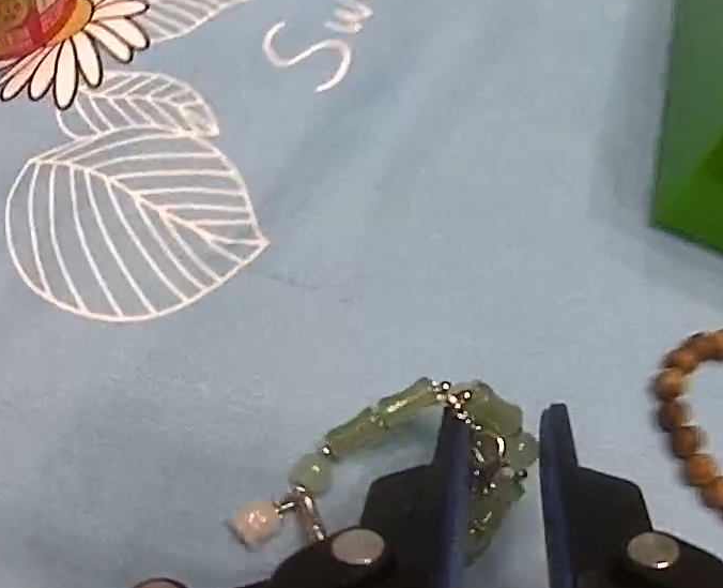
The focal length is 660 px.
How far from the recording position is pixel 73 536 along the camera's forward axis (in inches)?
4.86

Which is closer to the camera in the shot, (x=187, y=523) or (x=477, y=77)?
(x=187, y=523)

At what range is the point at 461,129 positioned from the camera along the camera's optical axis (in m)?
0.188

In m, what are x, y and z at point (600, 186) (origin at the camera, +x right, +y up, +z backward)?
(0.071, 0.032, -0.185)

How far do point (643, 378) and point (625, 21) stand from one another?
0.154 metres

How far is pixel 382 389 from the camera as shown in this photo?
14.8cm

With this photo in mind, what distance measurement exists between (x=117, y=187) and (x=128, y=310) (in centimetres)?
3.6

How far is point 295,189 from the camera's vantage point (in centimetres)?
17.1

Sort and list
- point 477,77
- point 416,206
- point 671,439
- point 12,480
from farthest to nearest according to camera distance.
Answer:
point 477,77 > point 416,206 > point 671,439 > point 12,480

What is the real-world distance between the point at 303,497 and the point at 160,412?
0.118 ft

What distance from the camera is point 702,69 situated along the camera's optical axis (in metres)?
0.174

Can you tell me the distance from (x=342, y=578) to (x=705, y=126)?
14.9 centimetres

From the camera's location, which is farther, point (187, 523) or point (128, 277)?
point (128, 277)

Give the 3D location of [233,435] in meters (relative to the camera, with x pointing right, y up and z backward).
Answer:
(-0.028, -0.030, -0.139)

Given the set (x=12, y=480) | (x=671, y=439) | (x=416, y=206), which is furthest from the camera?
(x=416, y=206)

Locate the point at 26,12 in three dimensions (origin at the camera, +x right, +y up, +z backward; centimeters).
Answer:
(-10.9, 8.3, -17.3)

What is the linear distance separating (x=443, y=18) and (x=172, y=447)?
0.164 meters

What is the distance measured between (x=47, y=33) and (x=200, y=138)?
0.072 meters

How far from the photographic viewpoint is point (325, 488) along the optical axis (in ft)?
0.444

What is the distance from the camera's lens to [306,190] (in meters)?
0.171

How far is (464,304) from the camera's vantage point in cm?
16.1

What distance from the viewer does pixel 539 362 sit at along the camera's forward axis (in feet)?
0.509

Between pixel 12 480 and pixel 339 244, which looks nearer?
pixel 12 480
